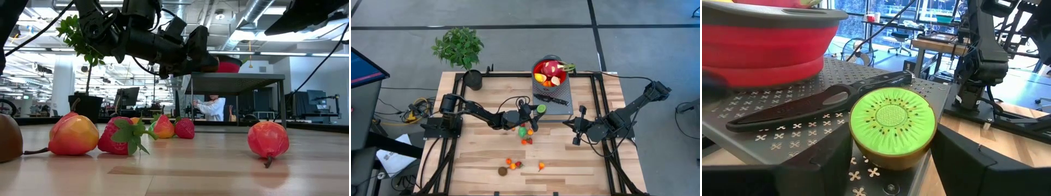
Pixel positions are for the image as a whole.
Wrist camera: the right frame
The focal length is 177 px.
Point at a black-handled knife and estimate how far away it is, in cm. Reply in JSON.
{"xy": [811, 103], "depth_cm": 14.4}
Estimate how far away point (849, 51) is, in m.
3.030
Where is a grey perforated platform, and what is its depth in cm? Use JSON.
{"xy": [772, 135], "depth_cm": 12.2}
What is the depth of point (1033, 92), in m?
2.790
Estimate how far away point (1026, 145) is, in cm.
36.1
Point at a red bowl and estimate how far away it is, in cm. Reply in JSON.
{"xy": [768, 44], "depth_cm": 14.5}
